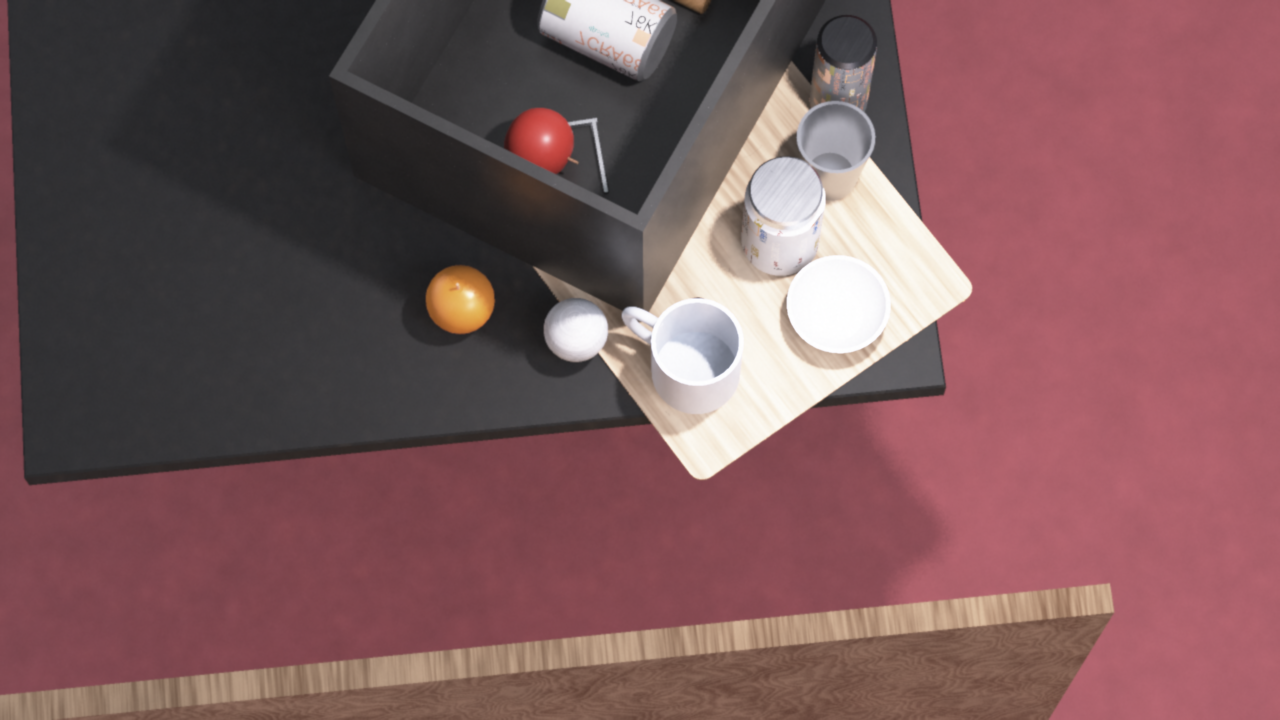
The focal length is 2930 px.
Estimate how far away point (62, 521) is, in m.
3.290
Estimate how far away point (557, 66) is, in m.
2.708
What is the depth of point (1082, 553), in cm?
327.3
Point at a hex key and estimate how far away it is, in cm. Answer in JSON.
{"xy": [597, 149], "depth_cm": 267.4}
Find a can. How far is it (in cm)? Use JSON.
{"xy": [843, 62], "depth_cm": 256.4}
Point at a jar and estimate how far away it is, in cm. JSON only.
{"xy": [782, 216], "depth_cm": 252.9}
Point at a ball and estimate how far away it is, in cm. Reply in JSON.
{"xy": [575, 329], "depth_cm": 256.8}
